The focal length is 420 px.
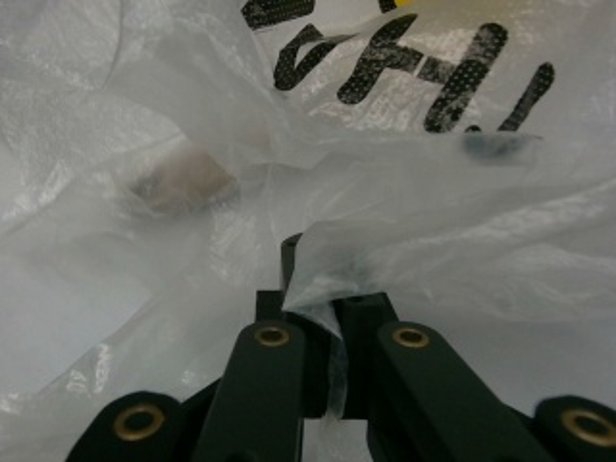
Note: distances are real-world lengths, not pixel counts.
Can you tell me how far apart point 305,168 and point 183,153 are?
54 mm

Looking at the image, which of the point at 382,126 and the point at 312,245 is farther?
the point at 382,126

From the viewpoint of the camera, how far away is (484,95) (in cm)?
17.3

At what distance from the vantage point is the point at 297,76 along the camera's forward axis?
0.182m

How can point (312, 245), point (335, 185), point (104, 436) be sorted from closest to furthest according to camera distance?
point (104, 436)
point (312, 245)
point (335, 185)

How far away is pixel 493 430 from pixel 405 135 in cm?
13.2

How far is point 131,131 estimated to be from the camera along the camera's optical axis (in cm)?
18.2

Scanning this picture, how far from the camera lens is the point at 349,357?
0.078 metres

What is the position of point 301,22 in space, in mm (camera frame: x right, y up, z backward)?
(-3, 96, -192)

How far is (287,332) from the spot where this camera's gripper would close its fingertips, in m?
0.045

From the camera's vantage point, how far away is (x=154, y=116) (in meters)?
0.184

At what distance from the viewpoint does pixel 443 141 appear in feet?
0.553

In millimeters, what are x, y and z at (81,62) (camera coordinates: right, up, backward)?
(-107, 80, -189)

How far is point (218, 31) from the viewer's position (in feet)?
0.593

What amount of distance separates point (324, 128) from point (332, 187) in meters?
0.029

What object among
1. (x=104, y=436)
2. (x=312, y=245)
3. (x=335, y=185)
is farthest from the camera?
(x=335, y=185)

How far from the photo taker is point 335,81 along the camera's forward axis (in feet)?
0.584

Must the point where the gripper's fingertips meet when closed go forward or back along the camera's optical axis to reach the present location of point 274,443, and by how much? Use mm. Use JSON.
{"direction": "back", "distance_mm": 65}

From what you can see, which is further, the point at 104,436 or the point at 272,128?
the point at 272,128

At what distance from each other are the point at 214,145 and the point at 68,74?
8.3 cm

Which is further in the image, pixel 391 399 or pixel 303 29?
pixel 303 29

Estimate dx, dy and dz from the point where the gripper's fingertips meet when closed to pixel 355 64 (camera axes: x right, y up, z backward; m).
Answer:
(0.019, 0.077, -0.066)

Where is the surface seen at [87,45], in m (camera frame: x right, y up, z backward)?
(-0.105, 0.089, -0.191)

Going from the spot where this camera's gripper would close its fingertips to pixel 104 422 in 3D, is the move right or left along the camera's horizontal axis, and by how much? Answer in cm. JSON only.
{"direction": "left", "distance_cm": 2.7}

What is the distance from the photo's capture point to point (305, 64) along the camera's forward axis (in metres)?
0.183
